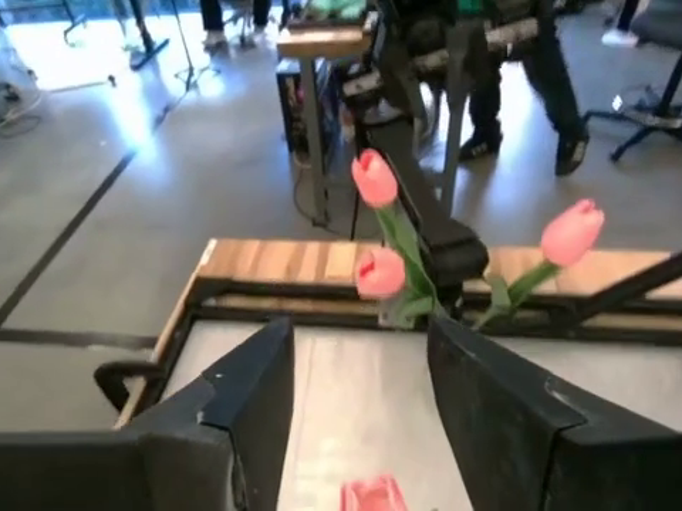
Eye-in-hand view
1. Pixel x=120, y=347 vs pixel x=240, y=322: is the first one farther from the camera?
A) No
B) Yes
B
2. Is pixel x=81, y=314 or pixel x=142, y=182 the nearer one?
A) pixel x=142, y=182
B) pixel x=81, y=314
B
3. What's nearer the camera in this picture, pixel x=336, y=54 or pixel x=239, y=92?
A) pixel x=336, y=54
B) pixel x=239, y=92
A
4. depth from camera for pixel x=260, y=432
A) 0.05 m
B) 0.11 m
C) 0.03 m
D) 0.07 m
D
5. Calculate the distance from pixel x=336, y=54 to pixel x=81, y=314.
A) 0.88 m
B) 1.44 m
B
6. Kindly provide the distance between pixel x=260, y=432 and pixel x=240, y=322.
A) 3.05 m
B) 0.63 m
C) 1.80 m
D) 1.06 m
B
